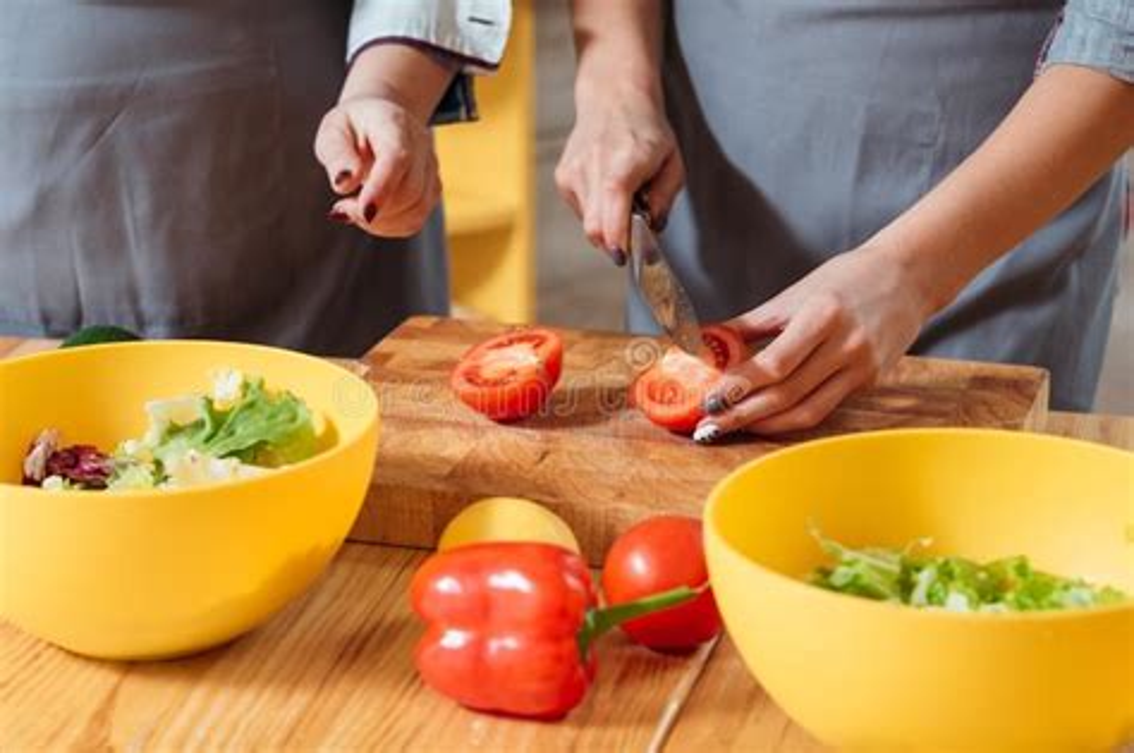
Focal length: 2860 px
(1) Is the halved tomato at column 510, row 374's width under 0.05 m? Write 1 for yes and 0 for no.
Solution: 0
